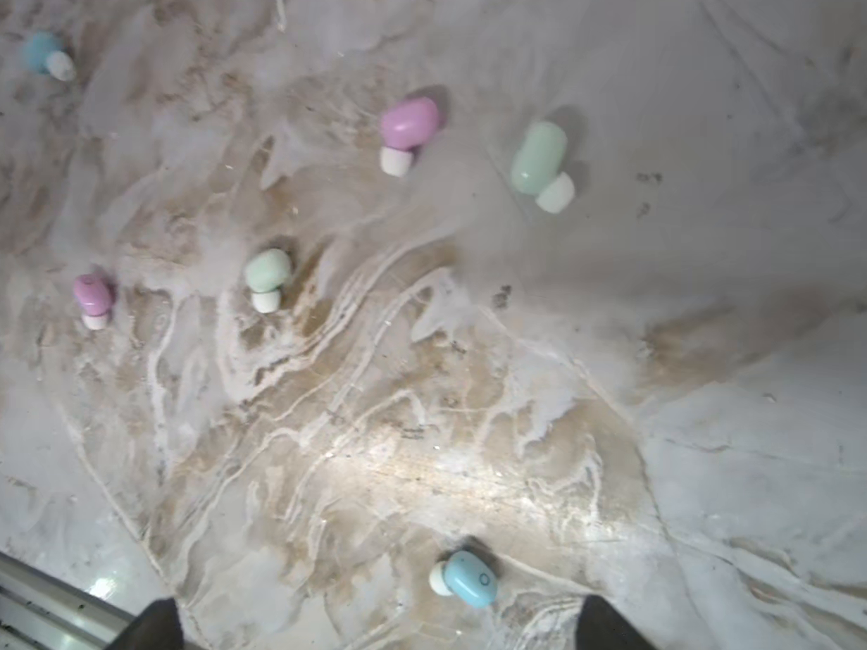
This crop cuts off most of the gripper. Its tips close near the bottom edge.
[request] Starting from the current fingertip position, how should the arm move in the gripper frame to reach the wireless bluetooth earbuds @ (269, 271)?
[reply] 1.8 in left, 1.0 in up, 5.4 in forward
